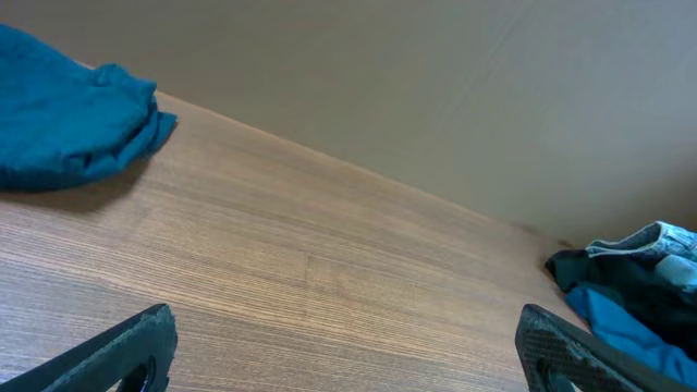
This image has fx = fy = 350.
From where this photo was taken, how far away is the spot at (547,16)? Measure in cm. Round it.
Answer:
Approx. 52 cm
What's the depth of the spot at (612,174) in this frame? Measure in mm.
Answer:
Approx. 701 mm
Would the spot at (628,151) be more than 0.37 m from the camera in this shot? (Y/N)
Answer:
Y
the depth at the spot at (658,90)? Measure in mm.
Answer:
Approx. 601 mm
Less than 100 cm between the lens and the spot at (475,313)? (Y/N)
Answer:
Y
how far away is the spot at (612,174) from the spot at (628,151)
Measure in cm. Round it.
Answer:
Approx. 5 cm
